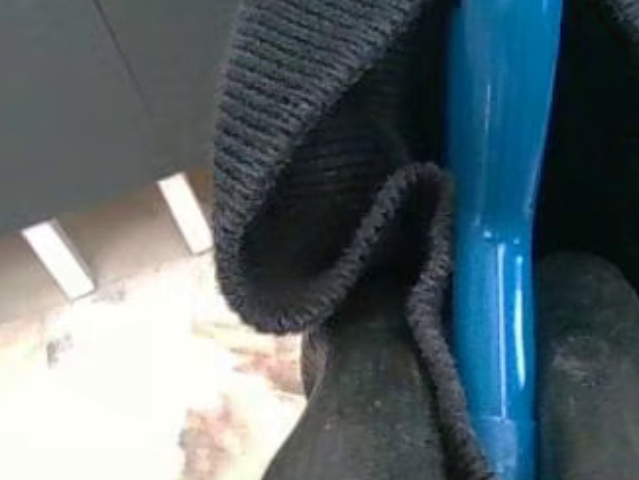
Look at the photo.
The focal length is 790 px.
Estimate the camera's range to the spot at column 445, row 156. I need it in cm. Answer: Approximately 8.2 cm
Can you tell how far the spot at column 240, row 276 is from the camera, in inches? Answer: Approximately 3.1 in
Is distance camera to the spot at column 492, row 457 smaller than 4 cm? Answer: No
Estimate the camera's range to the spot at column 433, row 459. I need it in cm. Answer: Approximately 6.1 cm
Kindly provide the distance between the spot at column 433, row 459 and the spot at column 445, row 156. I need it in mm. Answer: Approximately 33 mm
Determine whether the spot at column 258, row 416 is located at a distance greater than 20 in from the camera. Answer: Yes
